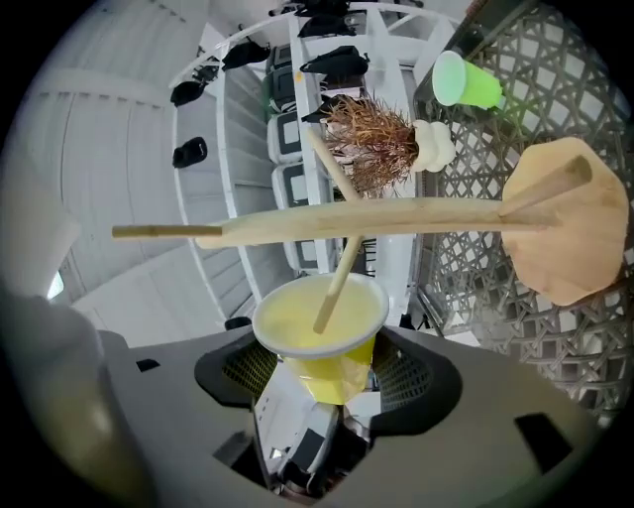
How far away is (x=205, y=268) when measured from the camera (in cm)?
88.3

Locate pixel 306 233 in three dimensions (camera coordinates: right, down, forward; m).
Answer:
(-0.010, -0.011, 0.087)

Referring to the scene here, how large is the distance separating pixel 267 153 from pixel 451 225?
1.303 meters

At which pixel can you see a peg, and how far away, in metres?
(337,283), 0.084 metres

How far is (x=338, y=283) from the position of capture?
0.084 metres

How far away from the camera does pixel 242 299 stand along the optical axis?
1.253 metres

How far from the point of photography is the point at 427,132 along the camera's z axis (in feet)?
0.642

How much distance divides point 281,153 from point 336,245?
80.8cm

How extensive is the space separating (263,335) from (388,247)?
0.897 m

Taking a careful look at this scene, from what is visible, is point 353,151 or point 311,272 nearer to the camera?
point 353,151

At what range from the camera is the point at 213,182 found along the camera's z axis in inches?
37.13

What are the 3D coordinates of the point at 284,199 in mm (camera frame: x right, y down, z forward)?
(-210, -281, 755)

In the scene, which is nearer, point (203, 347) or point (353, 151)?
point (203, 347)

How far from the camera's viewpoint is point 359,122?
20.0 cm

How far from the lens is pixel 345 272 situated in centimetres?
8.5

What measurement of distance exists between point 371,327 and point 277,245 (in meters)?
1.188

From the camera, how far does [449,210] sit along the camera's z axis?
67mm

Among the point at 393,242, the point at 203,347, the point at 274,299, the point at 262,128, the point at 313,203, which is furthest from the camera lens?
the point at 262,128
